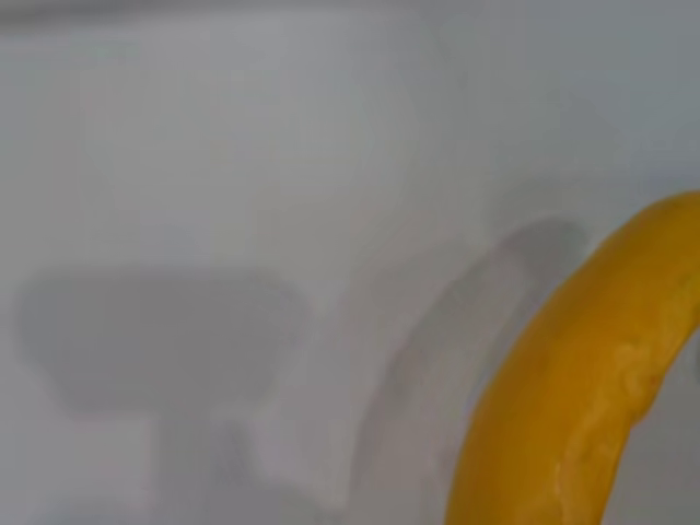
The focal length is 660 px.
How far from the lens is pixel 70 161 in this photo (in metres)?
0.248

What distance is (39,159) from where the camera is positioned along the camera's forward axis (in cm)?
24.8

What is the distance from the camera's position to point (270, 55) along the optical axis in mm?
255

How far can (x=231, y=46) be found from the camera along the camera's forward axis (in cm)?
25.5

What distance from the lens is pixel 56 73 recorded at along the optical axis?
25.3cm

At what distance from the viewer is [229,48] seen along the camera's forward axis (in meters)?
0.255

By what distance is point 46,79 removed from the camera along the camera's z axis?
25.2cm

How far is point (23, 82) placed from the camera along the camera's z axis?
0.252 meters
